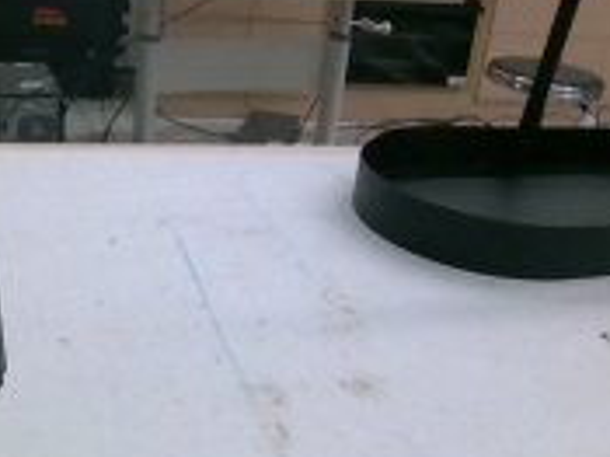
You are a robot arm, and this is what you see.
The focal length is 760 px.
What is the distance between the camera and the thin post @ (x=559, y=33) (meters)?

0.483m or so.

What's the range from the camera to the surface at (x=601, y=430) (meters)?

Somewhere near 0.272m.

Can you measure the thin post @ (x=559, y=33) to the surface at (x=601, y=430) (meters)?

0.292m

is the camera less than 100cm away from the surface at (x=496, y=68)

no

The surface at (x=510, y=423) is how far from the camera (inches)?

Depth: 10.6in.

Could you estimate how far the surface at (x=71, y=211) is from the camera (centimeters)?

38.6cm from the camera.

